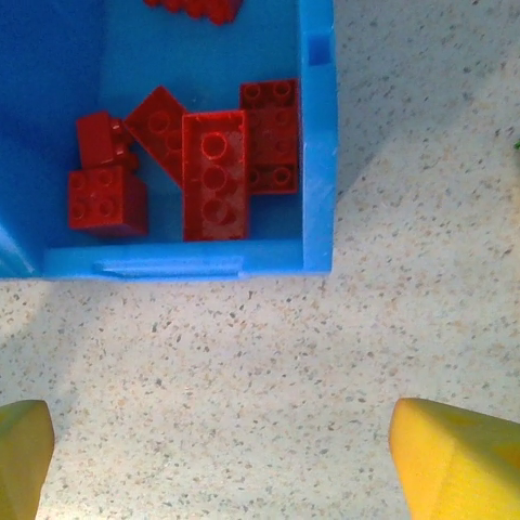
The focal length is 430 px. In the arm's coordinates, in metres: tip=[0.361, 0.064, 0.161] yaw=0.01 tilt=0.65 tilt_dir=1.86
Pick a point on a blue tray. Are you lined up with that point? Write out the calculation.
Blue tray: pixel (190, 262)
Spot straight below the gripper: (273, 367)
Gap right in the picture ≈ -0.033 m
Gap up in the picture ≈ 0.051 m
Picture right, in the arm's axes = (cos(yaw), sin(yaw)) = (cos(0.01), sin(0.01)) = (1.000, 0.010)
Picture up, in the arm's axes = (-sin(yaw), cos(yaw)) = (-0.010, 1.000)
Move = gap right × picture right + gap up × picture up = -0.033 × (1.000, 0.010) + 0.051 × (-0.010, 1.000) = (-0.034, 0.051) m
Target = tip + move = (0.361, 0.064) + (-0.034, 0.051) = (0.327, 0.115) m
Length of the move = √((-0.034)² + 0.051²) = 0.061 m
Lined up (within 0.02 m)? 0.061 ≥ 0.02, so no
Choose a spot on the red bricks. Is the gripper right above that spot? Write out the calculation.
Red bricks: pixel (212, 173)
Spot straight below the gripper: (273, 367)
Gap right in the picture ≈ -0.025 m
Gap up in the picture ≈ 0.100 m
Picture right, in the arm's axes = (cos(yaw), sin(yaw)) = (cos(0.01), sin(0.01)) = (1.000, 0.010)
Picture up, in the arm's axes = (-sin(yaw), cos(yaw)) = (-0.010, 1.000)
Move = gap right × picture right + gap up × picture up = -0.025 × (1.000, 0.010) + 0.100 × (-0.010, 1.000) = (-0.026, 0.100) m
Target = tip + move = (0.361, 0.064) + (-0.026, 0.100) = (0.335, 0.164) m
Length of the move = √((-0.026)² + 0.100²) = 0.103 m
Lined up (within 0.02 m)? 0.103 ≥ 0.02, so no
